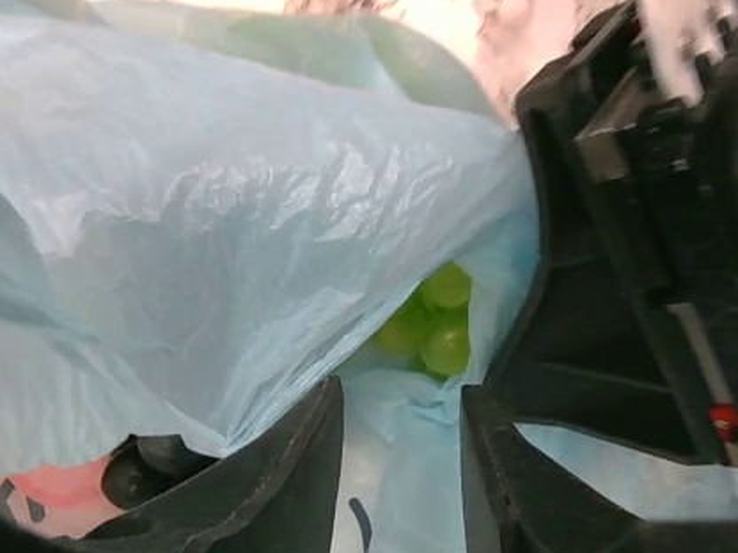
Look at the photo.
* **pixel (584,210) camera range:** 6 inches
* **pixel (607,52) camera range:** 5 inches
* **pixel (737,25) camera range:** 5 inches
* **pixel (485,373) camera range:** 8 inches
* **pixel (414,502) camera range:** 9 inches
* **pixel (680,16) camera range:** 5 inches
